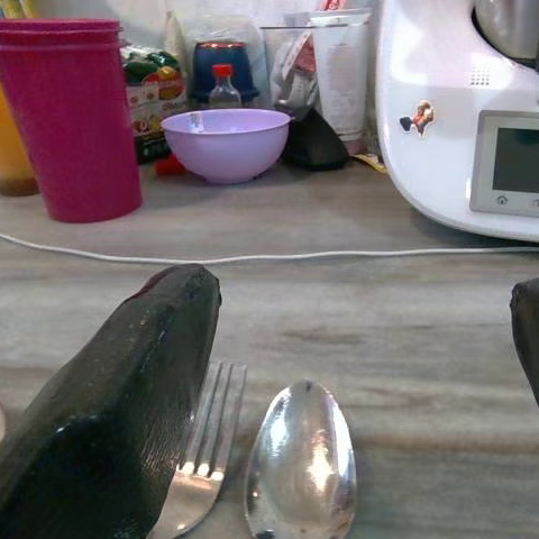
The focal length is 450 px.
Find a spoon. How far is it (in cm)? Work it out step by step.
Position in the image: (299, 460)
Edge pixels: (248, 459), (354, 459)
Size in pixels = 354 - 248 = 106 px
Actual size ~ 4.0 cm
Distance from the camera = focal length * actual size / size in pixels = 450 * 4.0 / 106 = 17.0 cm
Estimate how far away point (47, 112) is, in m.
0.362
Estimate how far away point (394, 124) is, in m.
0.374
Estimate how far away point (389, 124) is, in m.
0.375
